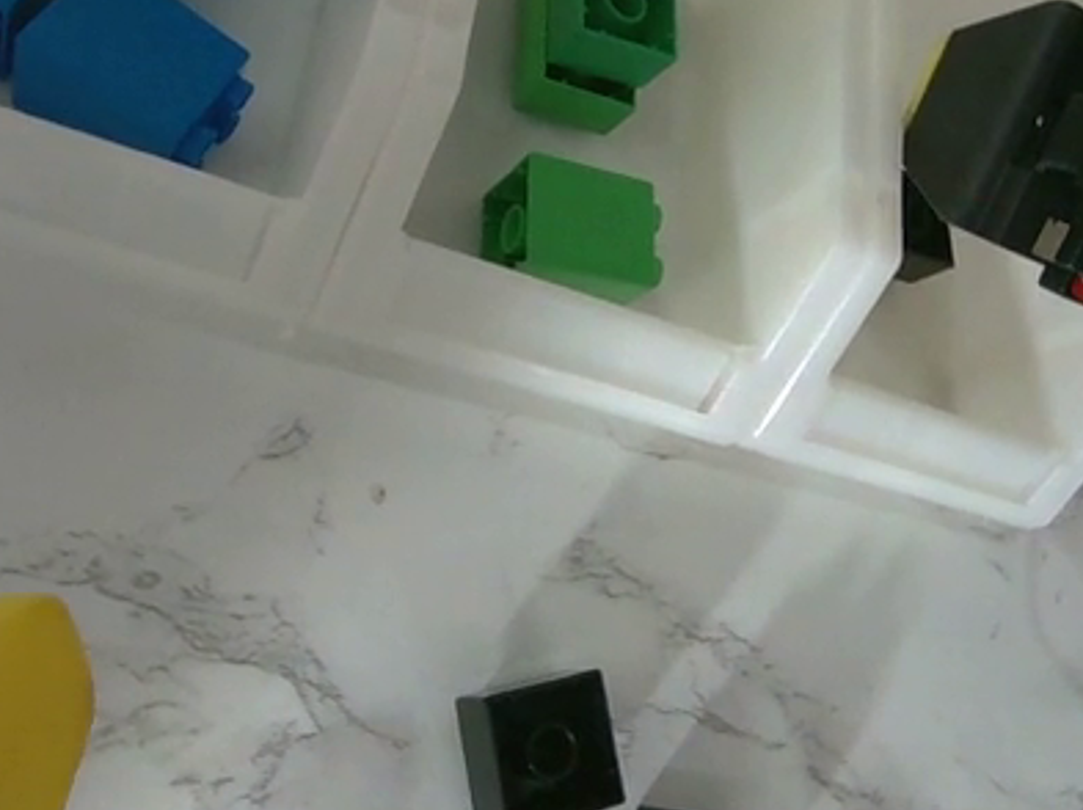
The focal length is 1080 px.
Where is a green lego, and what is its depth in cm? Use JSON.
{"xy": [574, 224], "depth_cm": 28.3}
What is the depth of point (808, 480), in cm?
34.2
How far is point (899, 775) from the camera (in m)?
0.33
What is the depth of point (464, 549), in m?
0.28
